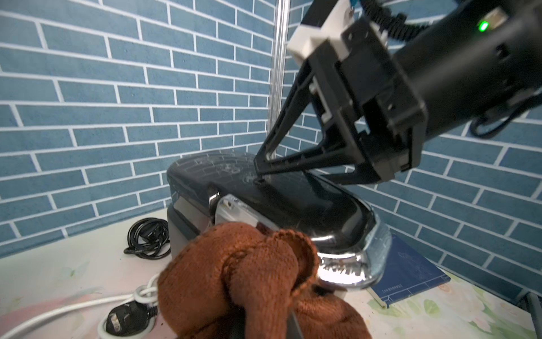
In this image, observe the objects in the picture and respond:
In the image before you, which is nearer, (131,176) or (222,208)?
(222,208)

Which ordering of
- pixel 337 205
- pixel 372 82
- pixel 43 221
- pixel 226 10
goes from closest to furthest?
pixel 372 82
pixel 337 205
pixel 43 221
pixel 226 10

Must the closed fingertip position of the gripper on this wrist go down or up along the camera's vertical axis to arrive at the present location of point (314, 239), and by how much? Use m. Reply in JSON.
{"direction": "up", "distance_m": 0.020}

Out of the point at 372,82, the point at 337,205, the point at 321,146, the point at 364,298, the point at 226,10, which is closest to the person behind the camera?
the point at 372,82

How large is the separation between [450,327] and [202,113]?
2.241ft

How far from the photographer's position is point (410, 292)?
1.152 feet

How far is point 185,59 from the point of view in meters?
0.479

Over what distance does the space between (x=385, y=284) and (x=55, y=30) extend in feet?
2.399

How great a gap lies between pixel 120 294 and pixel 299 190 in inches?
13.71

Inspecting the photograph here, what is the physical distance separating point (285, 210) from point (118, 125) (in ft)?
1.591

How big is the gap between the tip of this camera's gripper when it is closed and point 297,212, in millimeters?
46

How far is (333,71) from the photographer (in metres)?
0.100

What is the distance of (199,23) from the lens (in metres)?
0.476

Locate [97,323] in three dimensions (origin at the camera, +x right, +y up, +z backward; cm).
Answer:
(-23.7, -18.8, -26.6)

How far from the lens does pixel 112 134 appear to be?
1.410ft

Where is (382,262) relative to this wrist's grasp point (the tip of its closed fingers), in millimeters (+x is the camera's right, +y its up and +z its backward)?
(67, 7, -13)

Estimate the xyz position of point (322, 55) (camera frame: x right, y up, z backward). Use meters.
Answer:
(0.033, 0.066, -0.106)

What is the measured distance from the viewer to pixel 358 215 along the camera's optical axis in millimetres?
128

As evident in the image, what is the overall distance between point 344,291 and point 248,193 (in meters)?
0.079

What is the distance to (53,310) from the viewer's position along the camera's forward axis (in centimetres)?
27.1

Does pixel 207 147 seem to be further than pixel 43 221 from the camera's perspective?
Yes

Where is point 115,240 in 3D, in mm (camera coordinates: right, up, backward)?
(-319, -118, -406)

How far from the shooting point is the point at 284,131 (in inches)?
5.51

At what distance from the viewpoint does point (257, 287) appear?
64 mm

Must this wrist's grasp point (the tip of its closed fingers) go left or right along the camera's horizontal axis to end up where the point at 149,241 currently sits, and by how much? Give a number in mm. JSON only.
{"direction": "left", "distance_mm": 231}

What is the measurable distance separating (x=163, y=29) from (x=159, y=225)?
411mm

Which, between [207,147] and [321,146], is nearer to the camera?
[321,146]
